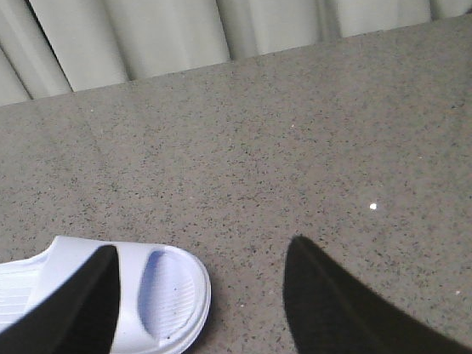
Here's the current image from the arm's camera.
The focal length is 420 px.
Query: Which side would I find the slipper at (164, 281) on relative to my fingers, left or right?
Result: left
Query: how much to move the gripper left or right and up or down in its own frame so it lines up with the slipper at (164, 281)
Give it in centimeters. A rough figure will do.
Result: 3 left / 14 down
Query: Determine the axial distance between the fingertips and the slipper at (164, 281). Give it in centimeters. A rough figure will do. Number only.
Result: 18
